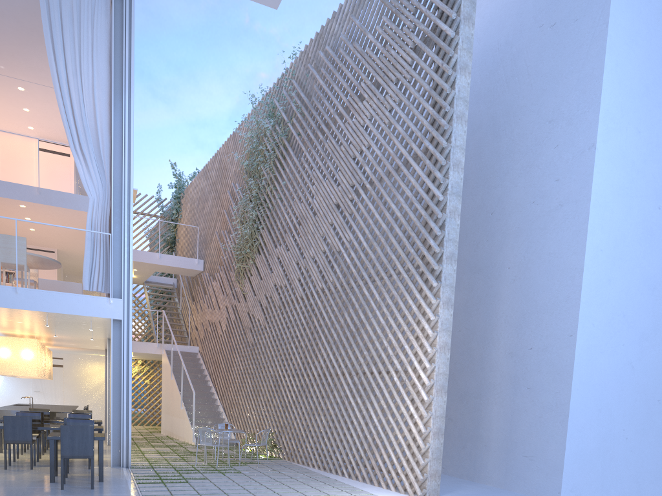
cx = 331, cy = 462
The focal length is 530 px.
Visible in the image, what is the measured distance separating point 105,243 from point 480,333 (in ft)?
10.7

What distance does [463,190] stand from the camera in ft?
16.2

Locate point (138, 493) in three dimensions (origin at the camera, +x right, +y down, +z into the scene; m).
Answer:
(-1.24, 0.21, 3.43)

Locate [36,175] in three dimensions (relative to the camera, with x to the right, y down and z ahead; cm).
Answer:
(-369, -359, 667)

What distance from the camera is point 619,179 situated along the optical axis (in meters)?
3.74

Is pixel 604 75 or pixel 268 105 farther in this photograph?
pixel 268 105

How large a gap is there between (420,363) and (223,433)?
2.29 meters

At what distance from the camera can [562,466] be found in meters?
3.88

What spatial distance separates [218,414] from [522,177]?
15.3ft

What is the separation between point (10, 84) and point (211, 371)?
3837mm

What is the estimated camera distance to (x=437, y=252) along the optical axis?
3671mm

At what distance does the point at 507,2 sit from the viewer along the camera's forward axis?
4400 millimetres

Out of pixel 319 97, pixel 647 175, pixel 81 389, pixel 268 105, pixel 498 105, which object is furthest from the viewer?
pixel 81 389

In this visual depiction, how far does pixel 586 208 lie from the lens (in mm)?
3687

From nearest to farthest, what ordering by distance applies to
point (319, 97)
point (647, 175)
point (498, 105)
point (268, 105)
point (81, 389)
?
point (647, 175) → point (498, 105) → point (319, 97) → point (268, 105) → point (81, 389)

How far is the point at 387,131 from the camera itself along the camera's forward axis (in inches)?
159

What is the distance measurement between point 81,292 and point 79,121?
5.83 feet

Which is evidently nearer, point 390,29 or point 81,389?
point 390,29

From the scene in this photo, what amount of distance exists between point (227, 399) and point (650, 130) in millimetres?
5279

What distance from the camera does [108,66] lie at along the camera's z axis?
421 centimetres

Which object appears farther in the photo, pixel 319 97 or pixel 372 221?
pixel 319 97

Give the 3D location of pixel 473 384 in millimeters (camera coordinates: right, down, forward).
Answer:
(1285, -695, 4794)

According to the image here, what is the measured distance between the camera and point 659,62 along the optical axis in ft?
12.3
